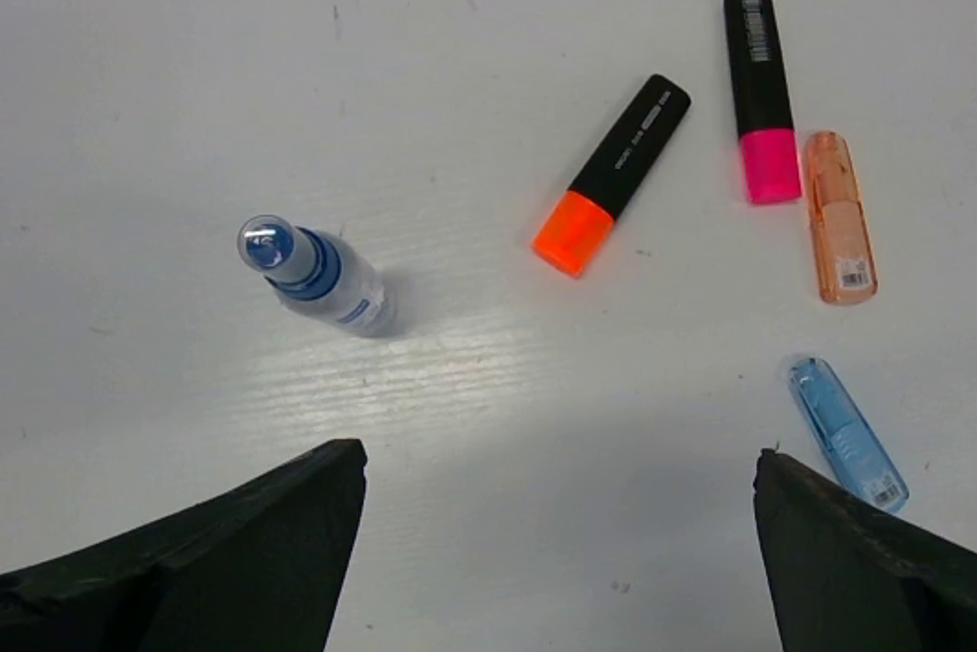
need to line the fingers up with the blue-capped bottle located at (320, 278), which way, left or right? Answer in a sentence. For alignment with the blue-capped bottle located at (320, 278), the direction of travel is left.
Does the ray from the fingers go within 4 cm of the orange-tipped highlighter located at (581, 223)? nope
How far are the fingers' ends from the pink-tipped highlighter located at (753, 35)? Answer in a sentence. The straight-line distance between the gripper tips and the pink-tipped highlighter located at (753, 35) is 28.1 cm.
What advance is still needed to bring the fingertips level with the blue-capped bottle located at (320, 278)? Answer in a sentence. Projected onto the approach axis, the distance from the fingertips to the blue-capped bottle located at (320, 278) comes to 9.2 cm.
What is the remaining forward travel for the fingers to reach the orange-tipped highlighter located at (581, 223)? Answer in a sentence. The axial distance from the jaws to the orange-tipped highlighter located at (581, 223) is 18.5 cm.
